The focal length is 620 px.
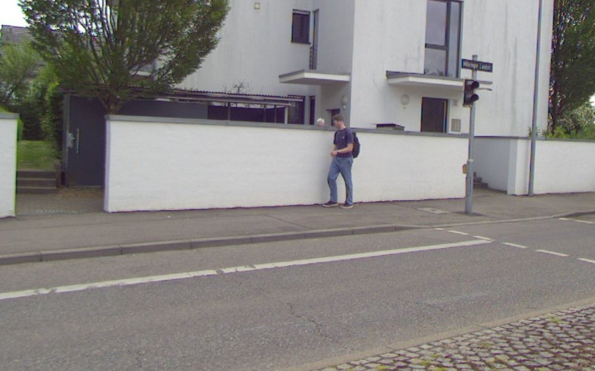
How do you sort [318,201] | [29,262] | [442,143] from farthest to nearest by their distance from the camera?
[442,143]
[318,201]
[29,262]

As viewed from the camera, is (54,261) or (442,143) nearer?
(54,261)

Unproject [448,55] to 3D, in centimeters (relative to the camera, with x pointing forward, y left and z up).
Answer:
(2247, -555, 461)

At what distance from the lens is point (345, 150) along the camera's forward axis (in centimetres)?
1320

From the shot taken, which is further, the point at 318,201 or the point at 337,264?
the point at 318,201

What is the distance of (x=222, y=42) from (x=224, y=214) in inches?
425

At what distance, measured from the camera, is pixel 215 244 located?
8884 millimetres

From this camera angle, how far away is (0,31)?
12322mm

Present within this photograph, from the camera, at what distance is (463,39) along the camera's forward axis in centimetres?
1993

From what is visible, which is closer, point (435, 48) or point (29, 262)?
point (29, 262)

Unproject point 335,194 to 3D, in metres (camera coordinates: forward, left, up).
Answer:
(13.68, -0.85, -0.19)

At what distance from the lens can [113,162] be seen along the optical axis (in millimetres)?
11179

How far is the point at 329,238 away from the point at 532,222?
461 cm

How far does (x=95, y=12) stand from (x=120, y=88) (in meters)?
2.01

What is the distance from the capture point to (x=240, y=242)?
900cm

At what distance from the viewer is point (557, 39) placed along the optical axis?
21.5 meters

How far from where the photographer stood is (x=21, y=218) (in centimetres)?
970

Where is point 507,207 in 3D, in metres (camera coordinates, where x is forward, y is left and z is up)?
(14.03, -4.80, -0.48)

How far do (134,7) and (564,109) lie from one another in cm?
2182

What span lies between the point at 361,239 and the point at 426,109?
14442mm

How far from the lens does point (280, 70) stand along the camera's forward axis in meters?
19.4

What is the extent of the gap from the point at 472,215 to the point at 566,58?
11549 mm

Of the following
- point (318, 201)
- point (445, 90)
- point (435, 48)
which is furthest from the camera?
point (435, 48)
